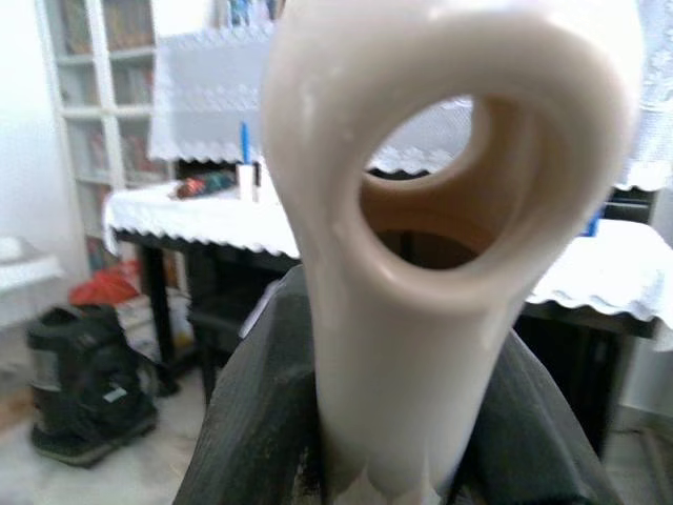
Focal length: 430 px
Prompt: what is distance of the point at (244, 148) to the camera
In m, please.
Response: Roughly 1.126 meters.

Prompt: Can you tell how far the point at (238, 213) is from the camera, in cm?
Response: Roughly 102.7 centimeters.

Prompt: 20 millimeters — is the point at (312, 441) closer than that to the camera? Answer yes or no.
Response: No.

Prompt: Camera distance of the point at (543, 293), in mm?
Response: Roughly 766 millimeters.

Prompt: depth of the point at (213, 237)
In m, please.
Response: Roughly 1.071 meters.

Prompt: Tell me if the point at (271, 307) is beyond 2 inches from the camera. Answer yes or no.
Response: Yes.

